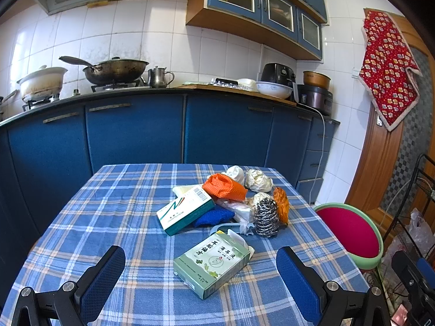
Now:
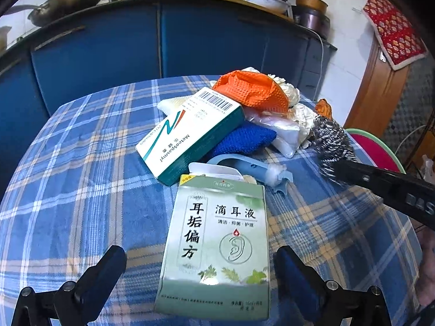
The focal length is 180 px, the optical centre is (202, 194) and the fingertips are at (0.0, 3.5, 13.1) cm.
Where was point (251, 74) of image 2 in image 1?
[224, 177]
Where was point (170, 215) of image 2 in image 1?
[167, 249]
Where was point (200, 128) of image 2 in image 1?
[189, 209]
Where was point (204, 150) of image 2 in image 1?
[191, 220]
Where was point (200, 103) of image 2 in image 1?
[192, 195]
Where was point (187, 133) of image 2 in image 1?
[182, 210]
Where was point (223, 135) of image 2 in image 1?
[202, 213]
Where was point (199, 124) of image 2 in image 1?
[189, 206]
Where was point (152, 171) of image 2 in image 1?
[163, 227]
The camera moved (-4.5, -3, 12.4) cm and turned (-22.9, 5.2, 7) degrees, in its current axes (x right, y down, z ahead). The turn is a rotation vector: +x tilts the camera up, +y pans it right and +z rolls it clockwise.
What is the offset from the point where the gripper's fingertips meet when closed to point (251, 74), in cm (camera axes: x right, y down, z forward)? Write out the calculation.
Same point in image 1: (224, 177)
Lens distortion: too large to triangulate
Depth ~ 13.6 cm
Right of the camera ~ 4.6 cm
Down from the camera ~ -11.2 cm
From the fingertips = (right, down, depth) - fingertips = (4.6, -11.2, 13.6) - (0.0, 3.5, 13.1) = (4.6, -14.7, 0.5) cm
Between the fingers? no
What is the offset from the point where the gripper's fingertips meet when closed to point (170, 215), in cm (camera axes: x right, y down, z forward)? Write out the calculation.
Same point in image 1: (167, 249)
Lens distortion: too large to triangulate
Depth ~ 12.3 cm
Right of the camera = (x - centre x) * depth / focal length = (170 - 202) * 12.3 / 180 = -2.2 cm
Down from the camera = (y - centre y) * depth / focal length = (215 - 194) * 12.3 / 180 = 1.4 cm
From the fingertips = (right, down, depth) - fingertips = (-2.2, 1.4, 12.3) - (0.0, 3.5, 13.1) = (-2.2, -2.1, -0.8) cm
Between the fingers? no
